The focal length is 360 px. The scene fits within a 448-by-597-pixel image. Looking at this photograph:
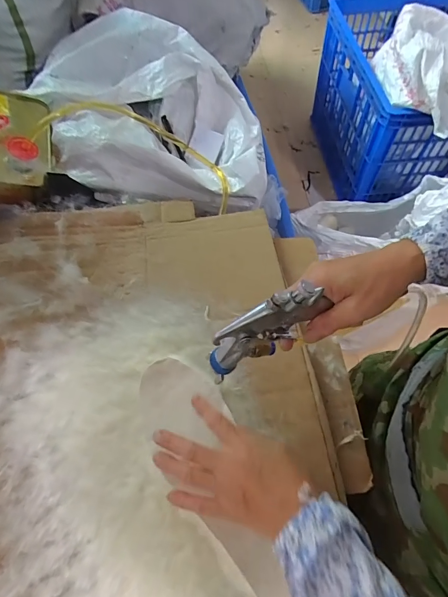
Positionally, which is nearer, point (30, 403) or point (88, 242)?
point (30, 403)

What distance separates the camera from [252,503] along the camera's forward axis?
1.008ft

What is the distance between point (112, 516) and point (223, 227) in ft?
1.313

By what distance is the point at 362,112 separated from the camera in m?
1.216

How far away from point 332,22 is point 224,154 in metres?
1.062

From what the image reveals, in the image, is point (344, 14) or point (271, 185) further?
point (344, 14)

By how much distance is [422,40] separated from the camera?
955 millimetres

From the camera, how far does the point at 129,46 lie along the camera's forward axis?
0.716 meters

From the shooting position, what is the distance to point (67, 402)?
0.433 meters

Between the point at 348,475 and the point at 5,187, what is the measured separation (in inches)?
26.36

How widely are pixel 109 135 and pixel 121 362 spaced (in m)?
0.405

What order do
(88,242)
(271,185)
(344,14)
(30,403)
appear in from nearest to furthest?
(30,403) < (88,242) < (271,185) < (344,14)

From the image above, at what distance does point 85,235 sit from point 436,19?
4.327 ft

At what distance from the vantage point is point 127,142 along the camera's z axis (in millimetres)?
617

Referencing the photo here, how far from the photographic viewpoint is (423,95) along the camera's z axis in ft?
3.203

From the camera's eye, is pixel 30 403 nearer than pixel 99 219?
Yes

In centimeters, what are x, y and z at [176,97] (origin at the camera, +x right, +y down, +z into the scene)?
(-9.4, -39.6, 69.8)

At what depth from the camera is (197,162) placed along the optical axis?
0.716 m

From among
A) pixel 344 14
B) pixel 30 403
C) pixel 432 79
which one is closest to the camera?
pixel 30 403

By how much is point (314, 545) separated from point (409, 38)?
4.132 feet

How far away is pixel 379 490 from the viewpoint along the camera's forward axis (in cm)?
42.9

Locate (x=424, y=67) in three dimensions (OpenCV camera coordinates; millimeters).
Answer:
(554, -637, 961)

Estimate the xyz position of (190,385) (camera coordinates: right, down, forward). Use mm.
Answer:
(-39, 102, 421)
